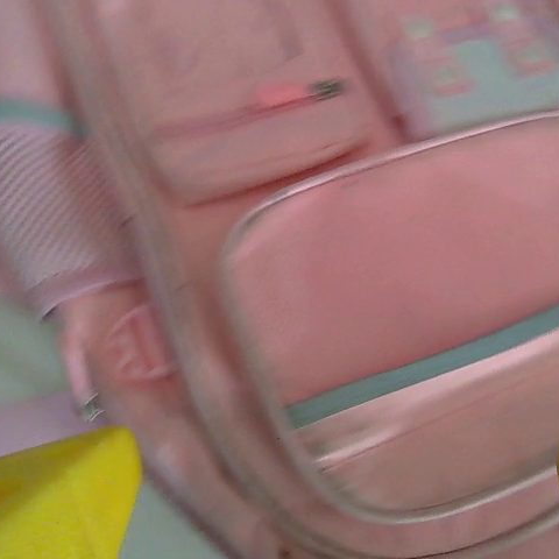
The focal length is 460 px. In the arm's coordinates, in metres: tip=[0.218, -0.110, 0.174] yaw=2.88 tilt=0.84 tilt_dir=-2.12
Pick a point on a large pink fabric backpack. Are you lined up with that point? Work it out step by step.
Large pink fabric backpack: at (352, 247)
Going straight down, the gripper lands at: (280, 440)
Error right in the image ≈ 0.029 m
Error up in the image ≈ 0.082 m
Image right, in the arm's axes = (cos(yaw), sin(yaw)) = (cos(2.88), sin(2.88)) = (-0.966, 0.259)
Image up, in the arm's axes = (-sin(yaw), cos(yaw)) = (-0.259, -0.966)
Move = error right × image right + error up × image up = 0.029 × (-0.966, 0.259) + 0.082 × (-0.259, -0.966) = (-0.049, -0.072) m
Target = tip + move = (0.218, -0.110) + (-0.049, -0.072) = (0.169, -0.182) m
Length of the move = √((-0.049)² + (-0.072)²) = 0.087 m
Lined up (within 0.02 m)? 0.087 ≥ 0.02, so no
